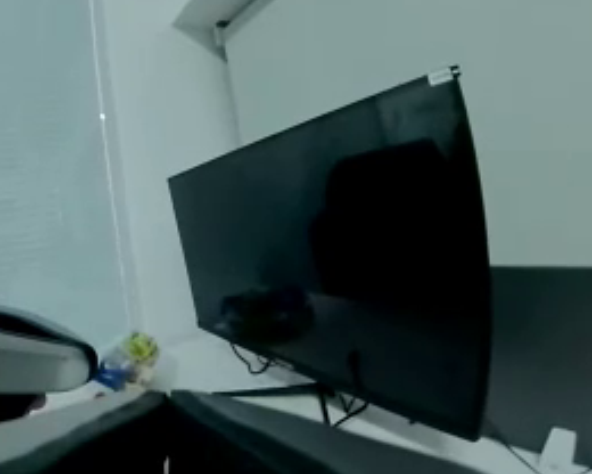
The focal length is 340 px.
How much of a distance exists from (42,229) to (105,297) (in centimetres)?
27.1

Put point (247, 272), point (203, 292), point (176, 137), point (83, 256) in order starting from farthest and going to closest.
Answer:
1. point (176, 137)
2. point (83, 256)
3. point (203, 292)
4. point (247, 272)

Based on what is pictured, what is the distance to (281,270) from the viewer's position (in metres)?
0.535

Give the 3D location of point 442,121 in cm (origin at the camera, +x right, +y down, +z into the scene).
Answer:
(13.8, -10.1, 31.7)

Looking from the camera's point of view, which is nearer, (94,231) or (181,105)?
(94,231)

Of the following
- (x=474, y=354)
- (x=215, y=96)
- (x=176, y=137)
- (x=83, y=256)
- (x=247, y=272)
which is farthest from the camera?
(x=215, y=96)

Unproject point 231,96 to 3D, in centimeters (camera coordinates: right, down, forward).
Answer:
(-20.4, -48.8, 113.6)

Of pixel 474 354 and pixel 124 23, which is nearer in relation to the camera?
pixel 474 354

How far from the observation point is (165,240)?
0.960 metres

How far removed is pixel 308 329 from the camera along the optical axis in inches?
20.54

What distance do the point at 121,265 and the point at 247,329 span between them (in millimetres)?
491

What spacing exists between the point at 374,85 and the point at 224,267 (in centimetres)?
50.6

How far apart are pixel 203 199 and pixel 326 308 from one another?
1.080ft

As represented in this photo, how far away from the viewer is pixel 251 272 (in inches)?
23.42

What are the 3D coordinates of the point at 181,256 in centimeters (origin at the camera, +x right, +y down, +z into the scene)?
(-33.7, 6.1, 99.0)

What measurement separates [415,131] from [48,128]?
0.914 meters

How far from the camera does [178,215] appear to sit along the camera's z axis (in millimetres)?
757

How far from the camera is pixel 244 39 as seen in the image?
1.006 meters

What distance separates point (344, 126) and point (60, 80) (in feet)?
2.883

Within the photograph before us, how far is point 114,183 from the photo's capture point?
2.923ft

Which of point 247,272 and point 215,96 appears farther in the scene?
point 215,96

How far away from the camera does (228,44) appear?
1068 mm

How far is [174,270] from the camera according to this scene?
0.975 meters
